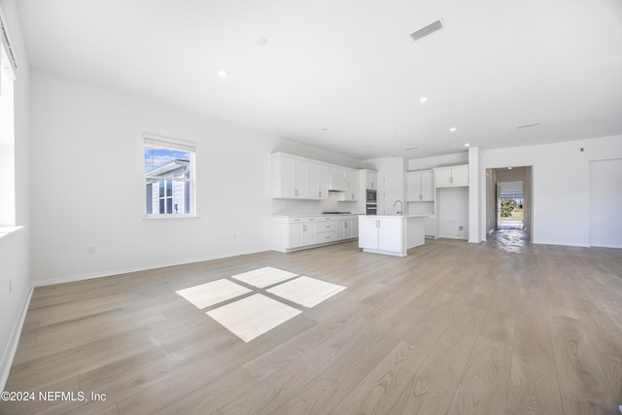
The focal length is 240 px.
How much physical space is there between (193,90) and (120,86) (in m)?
1.04

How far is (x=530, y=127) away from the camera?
5305 millimetres

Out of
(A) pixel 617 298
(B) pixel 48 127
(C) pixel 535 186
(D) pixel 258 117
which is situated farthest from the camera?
(C) pixel 535 186

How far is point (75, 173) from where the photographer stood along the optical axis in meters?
3.34

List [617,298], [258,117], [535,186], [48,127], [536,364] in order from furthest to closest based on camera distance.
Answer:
[535,186] → [258,117] → [48,127] → [617,298] → [536,364]

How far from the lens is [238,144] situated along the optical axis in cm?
520

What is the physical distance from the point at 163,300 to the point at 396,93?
4246 mm

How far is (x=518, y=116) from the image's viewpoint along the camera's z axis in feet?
15.2

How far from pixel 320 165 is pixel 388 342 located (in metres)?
5.39

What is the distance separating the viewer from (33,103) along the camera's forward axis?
121 inches

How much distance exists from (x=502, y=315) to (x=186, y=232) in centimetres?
464

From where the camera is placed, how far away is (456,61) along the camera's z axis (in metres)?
2.90

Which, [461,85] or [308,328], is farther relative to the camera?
[461,85]

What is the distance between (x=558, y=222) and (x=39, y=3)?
10.5 meters

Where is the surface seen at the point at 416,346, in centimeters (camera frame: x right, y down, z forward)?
(77, 102, 175)

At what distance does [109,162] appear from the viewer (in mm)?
3598

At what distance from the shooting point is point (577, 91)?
3668 mm

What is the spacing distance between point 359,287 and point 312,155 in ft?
15.7

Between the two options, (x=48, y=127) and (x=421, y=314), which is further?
(x=48, y=127)

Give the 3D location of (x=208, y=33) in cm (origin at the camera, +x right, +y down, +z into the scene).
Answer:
(-105, -179, 245)

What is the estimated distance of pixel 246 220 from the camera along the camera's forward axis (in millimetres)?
5305

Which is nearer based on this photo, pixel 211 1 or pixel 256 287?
pixel 211 1

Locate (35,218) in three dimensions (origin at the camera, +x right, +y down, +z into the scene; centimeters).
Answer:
(-355, 14, 308)
